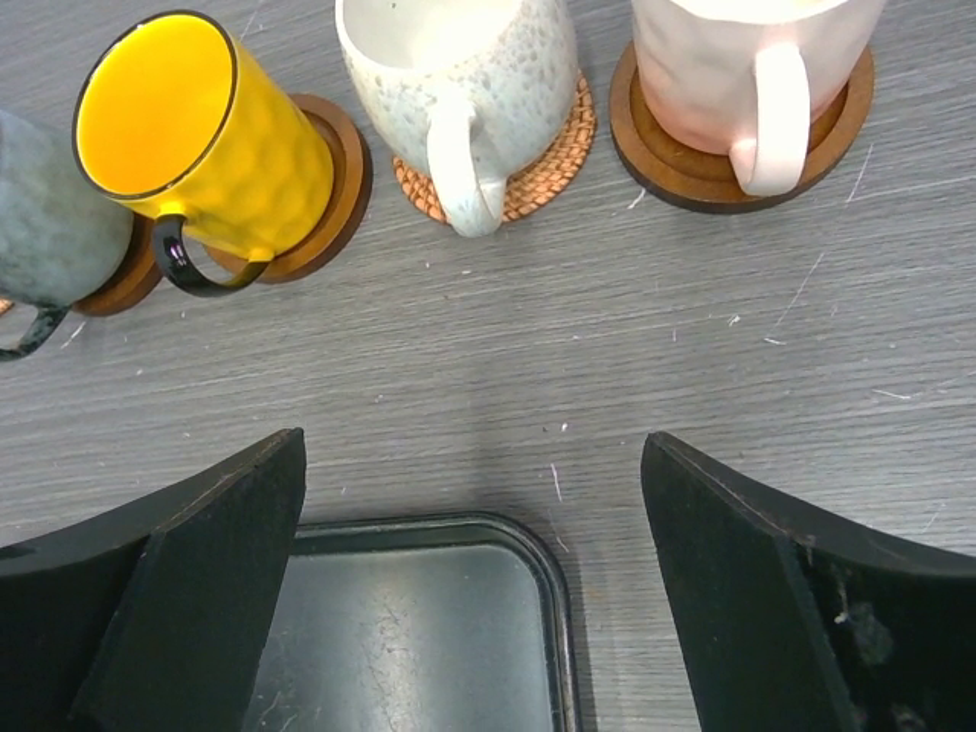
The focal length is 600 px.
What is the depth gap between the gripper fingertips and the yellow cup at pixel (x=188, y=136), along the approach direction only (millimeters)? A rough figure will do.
Roughly 198 millimetres.
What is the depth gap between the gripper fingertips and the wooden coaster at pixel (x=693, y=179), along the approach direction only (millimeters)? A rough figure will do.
Roughly 150 millimetres.
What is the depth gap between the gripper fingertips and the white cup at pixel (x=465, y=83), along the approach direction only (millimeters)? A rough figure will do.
Roughly 137 millimetres.
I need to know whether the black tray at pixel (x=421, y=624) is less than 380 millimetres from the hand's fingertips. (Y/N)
Y.
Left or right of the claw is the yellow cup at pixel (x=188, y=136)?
Left.
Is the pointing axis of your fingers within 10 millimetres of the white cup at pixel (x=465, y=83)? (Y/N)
N.
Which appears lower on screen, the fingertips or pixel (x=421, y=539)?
Pixel (x=421, y=539).
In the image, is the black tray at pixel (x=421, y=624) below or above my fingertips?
Below.
